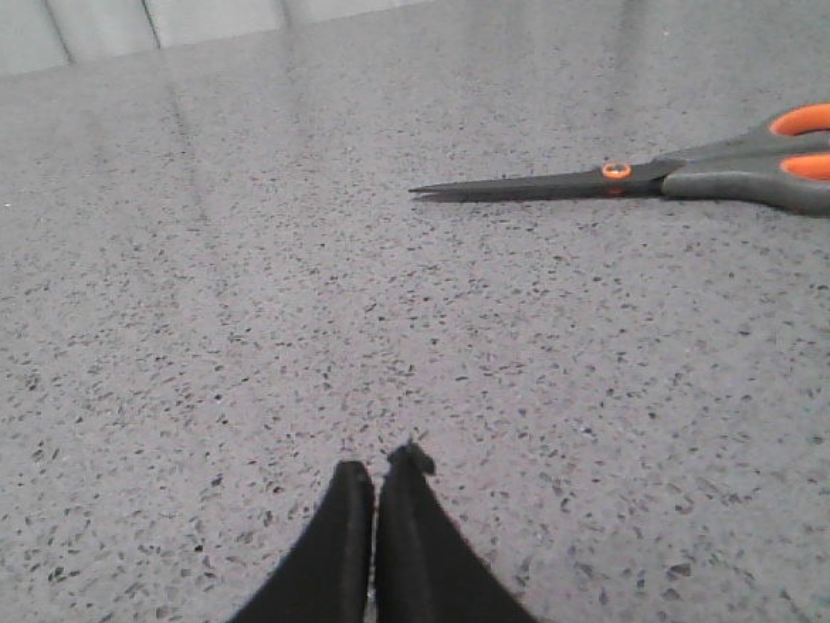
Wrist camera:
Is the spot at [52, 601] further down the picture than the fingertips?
Yes
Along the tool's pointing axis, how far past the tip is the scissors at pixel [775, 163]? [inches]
6.1 inches
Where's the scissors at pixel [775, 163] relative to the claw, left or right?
Right
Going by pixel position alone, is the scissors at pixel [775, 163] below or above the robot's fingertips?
Above
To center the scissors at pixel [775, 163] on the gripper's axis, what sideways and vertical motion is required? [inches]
5.7 inches right / 1.3 inches up
